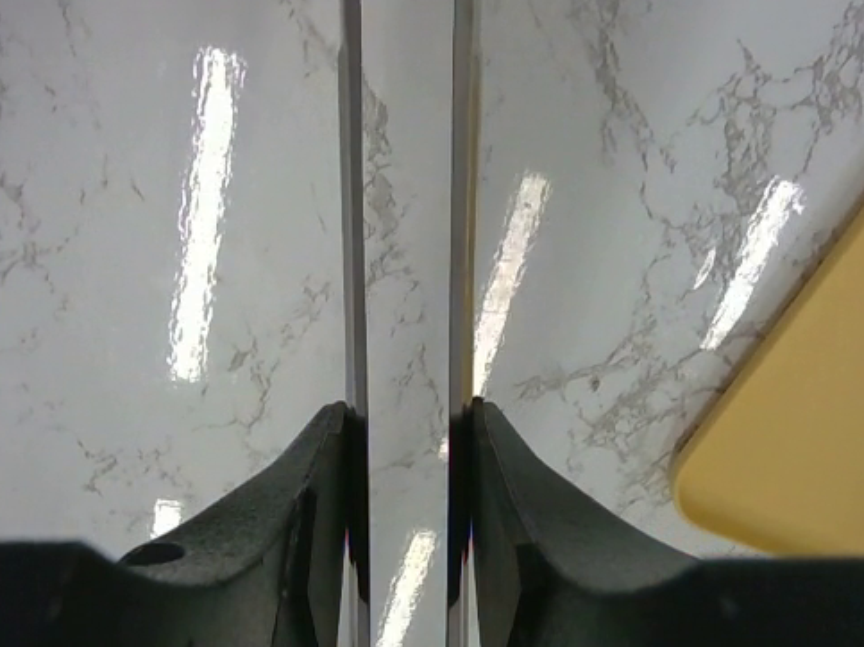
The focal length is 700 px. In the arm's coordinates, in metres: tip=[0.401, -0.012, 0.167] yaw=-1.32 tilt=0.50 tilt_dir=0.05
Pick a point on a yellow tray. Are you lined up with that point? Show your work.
Yellow tray: pixel (838, 447)
Going straight down, the gripper lands at: (372, 228)
Gap right in the image ≈ 0.241 m
Gap up in the image ≈ -0.128 m
Image right, in the arm's axes = (cos(yaw), sin(yaw)) = (cos(-1.32), sin(-1.32)) = (0.248, -0.969)
Image up, in the arm's axes = (-sin(yaw), cos(yaw)) = (0.969, 0.248)
Move = gap right × image right + gap up × image up = 0.241 × (0.248, -0.969) + (-0.128) × (0.969, 0.248) = (-0.064, -0.265) m
New position = tip + move = (0.401, -0.012) + (-0.064, -0.265) = (0.337, -0.277) m
Distance to move = √((-0.064)² + (-0.265)²) = 0.273 m
Lined up (within 0.02 m)? 0.273 ≥ 0.02, so no
